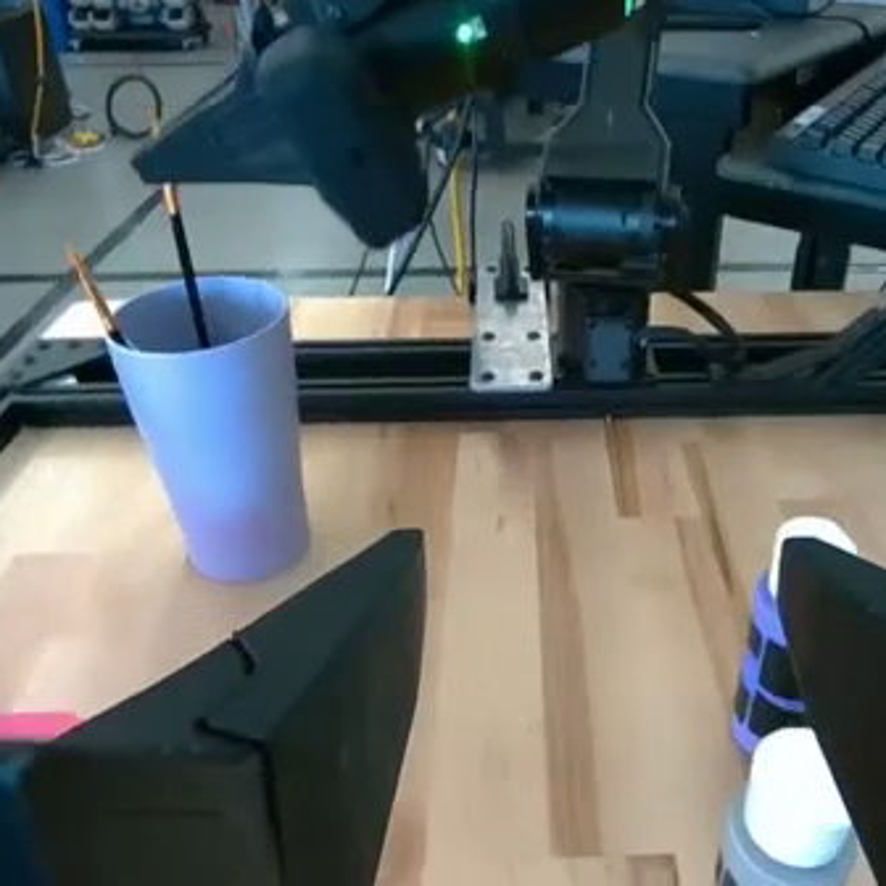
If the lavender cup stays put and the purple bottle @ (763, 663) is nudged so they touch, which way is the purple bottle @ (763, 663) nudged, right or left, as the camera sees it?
left
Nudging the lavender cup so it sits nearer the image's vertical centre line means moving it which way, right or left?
right
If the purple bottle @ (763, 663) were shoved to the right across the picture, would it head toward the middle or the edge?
the edge
